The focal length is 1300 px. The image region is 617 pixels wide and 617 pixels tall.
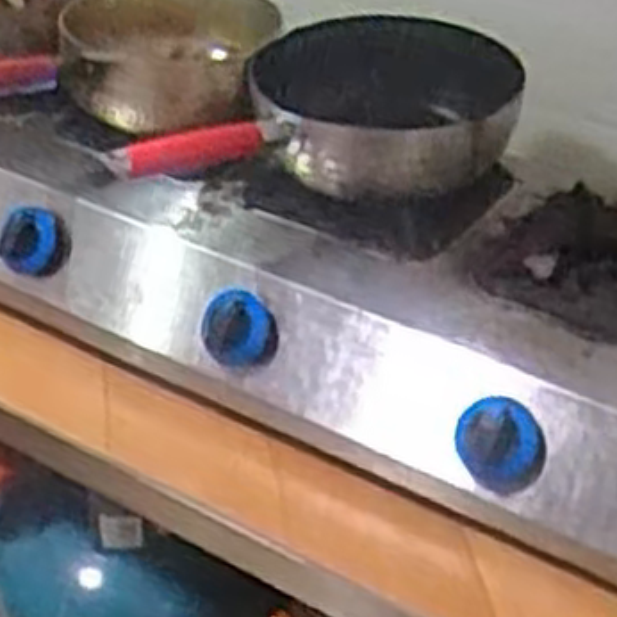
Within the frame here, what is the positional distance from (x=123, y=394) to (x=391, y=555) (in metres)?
0.265

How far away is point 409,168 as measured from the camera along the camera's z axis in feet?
3.452

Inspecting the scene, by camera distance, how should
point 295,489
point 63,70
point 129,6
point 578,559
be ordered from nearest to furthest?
1. point 578,559
2. point 295,489
3. point 63,70
4. point 129,6

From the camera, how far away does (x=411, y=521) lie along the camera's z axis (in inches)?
38.63

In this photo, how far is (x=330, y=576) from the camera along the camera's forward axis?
92.2cm

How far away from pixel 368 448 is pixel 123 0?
62.2cm

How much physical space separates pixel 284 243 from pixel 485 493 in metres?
0.281

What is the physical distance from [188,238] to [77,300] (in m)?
0.111

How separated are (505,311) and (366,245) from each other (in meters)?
0.132

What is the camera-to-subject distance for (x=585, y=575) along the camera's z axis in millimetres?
920

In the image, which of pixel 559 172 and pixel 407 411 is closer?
pixel 407 411

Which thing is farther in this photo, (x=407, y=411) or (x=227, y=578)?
(x=227, y=578)

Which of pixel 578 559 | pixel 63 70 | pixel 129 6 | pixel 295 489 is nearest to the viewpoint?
pixel 578 559

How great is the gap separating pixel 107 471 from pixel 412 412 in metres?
0.256

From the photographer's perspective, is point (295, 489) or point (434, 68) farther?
point (434, 68)

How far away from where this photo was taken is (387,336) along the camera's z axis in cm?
96.8

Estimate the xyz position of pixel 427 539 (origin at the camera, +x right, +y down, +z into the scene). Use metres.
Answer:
(0.088, 0.173, 0.980)

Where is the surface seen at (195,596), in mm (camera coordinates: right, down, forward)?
(-106, 270, 1212)

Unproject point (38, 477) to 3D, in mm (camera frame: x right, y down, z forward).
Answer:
(-262, 164, 1249)

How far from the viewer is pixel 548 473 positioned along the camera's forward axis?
91.0cm

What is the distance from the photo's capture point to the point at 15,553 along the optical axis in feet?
4.181

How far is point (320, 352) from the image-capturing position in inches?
38.86

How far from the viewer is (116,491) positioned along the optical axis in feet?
3.377
